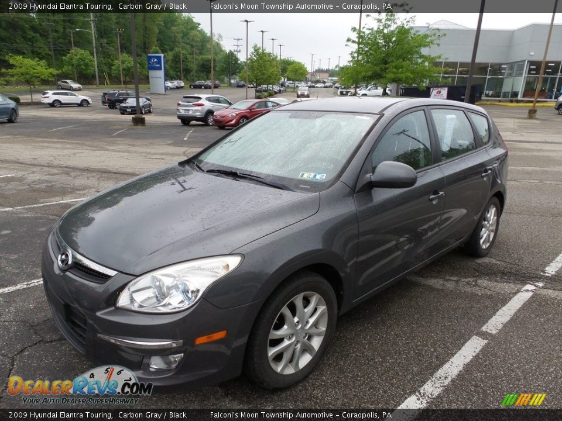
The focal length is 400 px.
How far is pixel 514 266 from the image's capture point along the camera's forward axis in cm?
424

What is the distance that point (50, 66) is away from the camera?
73.9 meters

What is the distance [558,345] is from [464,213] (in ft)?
4.20

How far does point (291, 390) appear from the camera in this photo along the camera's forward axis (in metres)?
2.39

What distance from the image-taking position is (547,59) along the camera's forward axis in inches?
1513

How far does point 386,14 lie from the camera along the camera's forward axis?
2094cm

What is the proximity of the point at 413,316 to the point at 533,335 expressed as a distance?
2.80ft

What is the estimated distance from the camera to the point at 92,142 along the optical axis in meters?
13.9

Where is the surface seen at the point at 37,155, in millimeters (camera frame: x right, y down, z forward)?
(-6458, -1453, 10703)

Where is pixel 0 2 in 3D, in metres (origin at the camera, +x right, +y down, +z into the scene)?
(-46.64, -34.65, 67.12)

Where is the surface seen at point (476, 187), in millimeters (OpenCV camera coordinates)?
(1839, -217, 3787)

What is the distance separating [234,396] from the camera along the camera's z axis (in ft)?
7.65

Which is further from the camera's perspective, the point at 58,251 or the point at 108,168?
the point at 108,168

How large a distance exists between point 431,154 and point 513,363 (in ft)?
5.43

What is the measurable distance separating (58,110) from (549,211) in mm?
34234

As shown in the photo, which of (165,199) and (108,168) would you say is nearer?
(165,199)

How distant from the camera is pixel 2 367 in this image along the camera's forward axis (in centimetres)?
253

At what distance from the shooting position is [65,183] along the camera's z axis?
7.52 metres

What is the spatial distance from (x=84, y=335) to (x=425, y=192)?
8.22 ft

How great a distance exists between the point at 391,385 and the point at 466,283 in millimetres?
1784

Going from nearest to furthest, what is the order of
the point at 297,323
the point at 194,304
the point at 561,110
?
1. the point at 194,304
2. the point at 297,323
3. the point at 561,110

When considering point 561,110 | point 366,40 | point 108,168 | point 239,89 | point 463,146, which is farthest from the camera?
point 239,89
